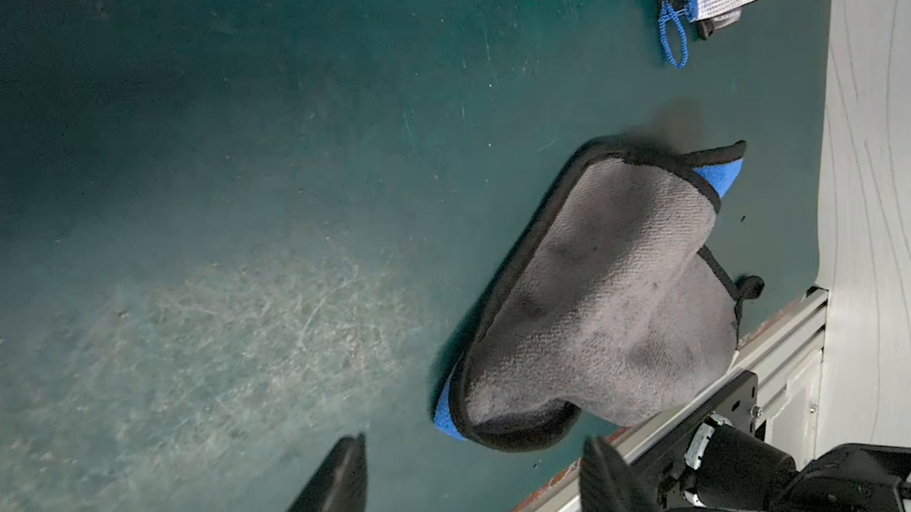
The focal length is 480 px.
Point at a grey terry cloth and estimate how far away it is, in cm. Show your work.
Location: (607, 330)
Endpoints: (559, 438), (686, 155)
Apparent size = sqrt((686 - 559)^2 + (438 - 155)^2) = 310 px
True size ≈ 17.0 cm
Depth = focal length * true size / apparent size = 480 * 17.0 / 310 = 26.3 cm
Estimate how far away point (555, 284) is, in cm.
25.5
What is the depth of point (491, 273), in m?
0.246
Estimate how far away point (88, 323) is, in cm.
14.7
